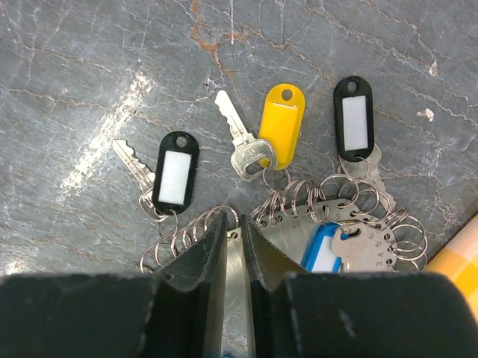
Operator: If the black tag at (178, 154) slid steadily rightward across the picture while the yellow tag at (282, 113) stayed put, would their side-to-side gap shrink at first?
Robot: yes
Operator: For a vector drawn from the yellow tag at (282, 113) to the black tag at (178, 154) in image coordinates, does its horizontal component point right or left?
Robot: left
